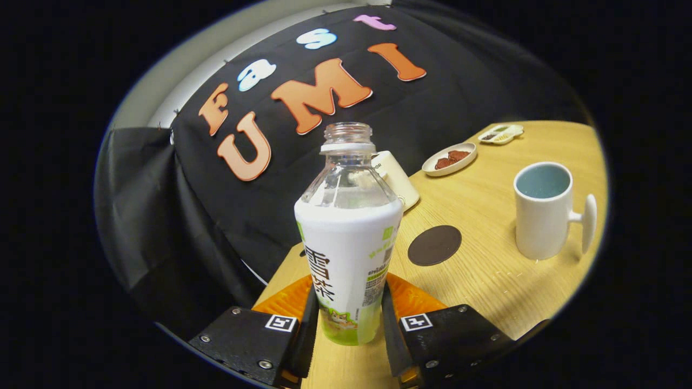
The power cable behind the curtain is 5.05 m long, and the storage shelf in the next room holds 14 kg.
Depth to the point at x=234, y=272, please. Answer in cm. 69.5 cm
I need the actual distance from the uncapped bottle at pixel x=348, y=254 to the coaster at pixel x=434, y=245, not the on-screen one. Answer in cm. 23.1 cm
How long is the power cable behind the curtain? The power cable is 5.05 m long.
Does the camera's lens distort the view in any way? Yes, it looks like a fisheye view, with curved lines and black around the edges.
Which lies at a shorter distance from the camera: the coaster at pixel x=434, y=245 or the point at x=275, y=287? the coaster at pixel x=434, y=245
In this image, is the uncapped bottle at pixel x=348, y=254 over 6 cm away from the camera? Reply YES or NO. YES
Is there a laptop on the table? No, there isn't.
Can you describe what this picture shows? A gripper holds an open plastic bottle over a light wooden table with a white mug, a dark round mat and small dishes, in front of a black curtain with colourful letters on it.
